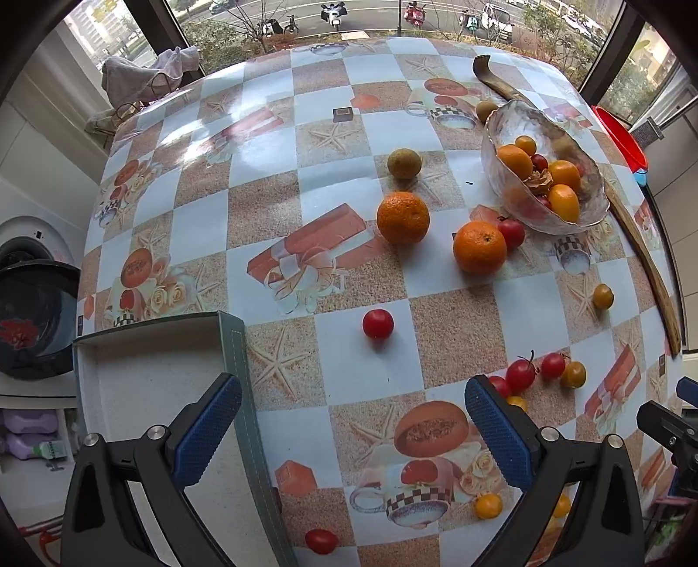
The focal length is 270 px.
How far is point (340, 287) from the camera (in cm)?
18.9
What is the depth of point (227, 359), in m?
0.15
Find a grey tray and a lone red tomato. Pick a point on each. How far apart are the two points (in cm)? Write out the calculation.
Grey tray: at (235, 349), depth ~ 16.4 cm
Lone red tomato: at (378, 324), depth ~ 16.7 cm
Gap in the image plane ~ 9.5 cm
Depth gap = 16.7 - 16.4 = 0.3 cm
Distance = sqrt(gap in the image plane**2 + depth gap**2) = sqrt(9.5**2 + 0.3**2) = 9.5 cm
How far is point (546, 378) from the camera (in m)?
0.16
